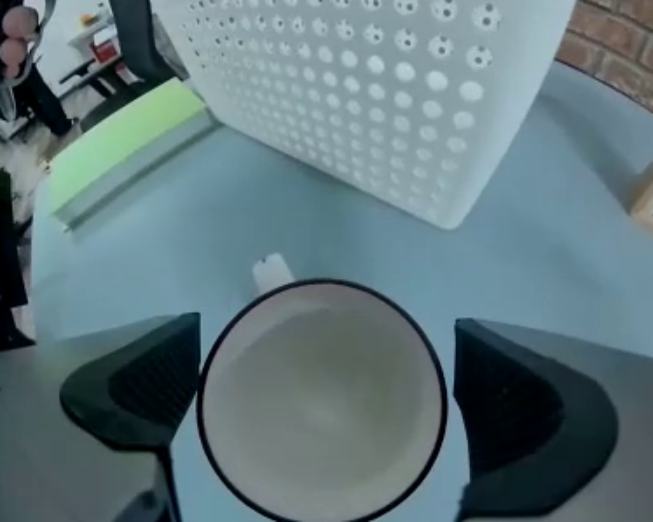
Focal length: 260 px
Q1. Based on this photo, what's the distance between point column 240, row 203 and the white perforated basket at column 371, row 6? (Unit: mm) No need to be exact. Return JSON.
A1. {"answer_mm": 188}

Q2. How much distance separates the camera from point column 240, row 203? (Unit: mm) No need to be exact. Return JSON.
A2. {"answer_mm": 226}

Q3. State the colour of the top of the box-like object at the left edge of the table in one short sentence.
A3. Its top is light green.

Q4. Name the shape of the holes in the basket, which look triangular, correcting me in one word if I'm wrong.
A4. Round

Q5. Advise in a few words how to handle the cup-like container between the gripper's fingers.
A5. Grip gently and keep upright.

